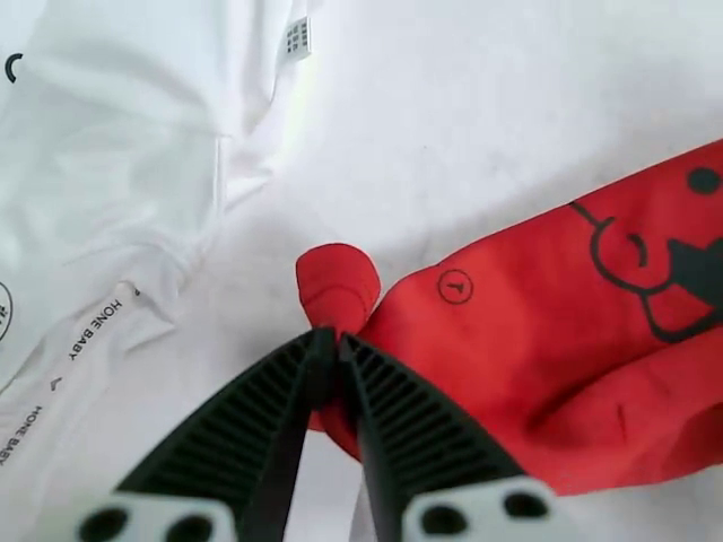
Weighing the point at column 349, row 305 against the point at column 267, row 85 for camera distance, the nearer is the point at column 349, row 305.
The estimated depth of the point at column 76, row 330 from the camera is 8 inches.
Along the camera's viewing axis, the point at column 499, row 411 is 7 inches out.
The scene depth at the point at column 661, row 444 is 6 inches.
